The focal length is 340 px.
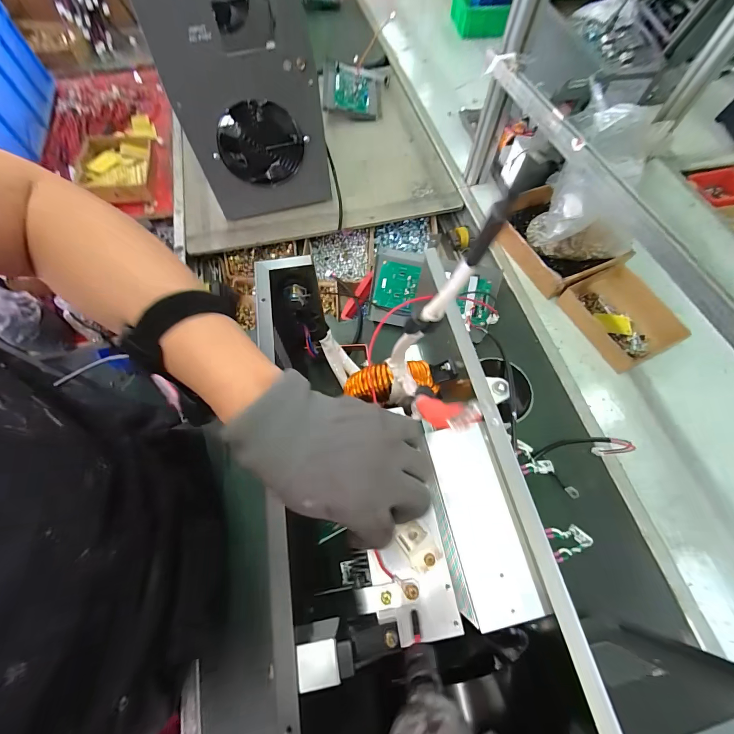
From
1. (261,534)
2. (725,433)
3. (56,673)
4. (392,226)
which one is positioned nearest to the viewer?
(56,673)

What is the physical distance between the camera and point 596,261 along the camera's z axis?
643 millimetres

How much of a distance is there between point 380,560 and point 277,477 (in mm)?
143

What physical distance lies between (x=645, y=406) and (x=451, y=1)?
136.3cm

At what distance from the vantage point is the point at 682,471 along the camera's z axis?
1.671 feet

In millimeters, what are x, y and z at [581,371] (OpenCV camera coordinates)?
(377, 7, 597)

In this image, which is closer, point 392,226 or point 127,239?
point 127,239

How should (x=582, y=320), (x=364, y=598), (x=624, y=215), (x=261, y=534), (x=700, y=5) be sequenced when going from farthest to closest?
(x=700, y=5) → (x=582, y=320) → (x=624, y=215) → (x=261, y=534) → (x=364, y=598)

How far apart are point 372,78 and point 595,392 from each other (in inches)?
39.81

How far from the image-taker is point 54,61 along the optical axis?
0.99 m

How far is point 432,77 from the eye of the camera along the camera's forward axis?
110.8 centimetres

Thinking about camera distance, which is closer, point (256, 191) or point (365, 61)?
point (256, 191)

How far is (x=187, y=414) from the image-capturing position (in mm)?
268

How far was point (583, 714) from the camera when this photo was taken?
10.37 inches

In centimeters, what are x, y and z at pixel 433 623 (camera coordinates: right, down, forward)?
(5.3, 20.4, 27.0)

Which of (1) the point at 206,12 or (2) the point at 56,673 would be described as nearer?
(2) the point at 56,673

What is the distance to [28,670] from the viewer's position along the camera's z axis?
0.460ft

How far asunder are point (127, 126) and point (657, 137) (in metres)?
1.24

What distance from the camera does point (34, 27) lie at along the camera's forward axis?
3.184 feet

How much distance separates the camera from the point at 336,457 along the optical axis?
20.7 centimetres

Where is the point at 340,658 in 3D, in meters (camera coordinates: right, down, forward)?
(-0.018, 0.199, 0.232)

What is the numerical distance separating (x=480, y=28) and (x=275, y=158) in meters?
0.95

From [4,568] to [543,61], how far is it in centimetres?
123.8
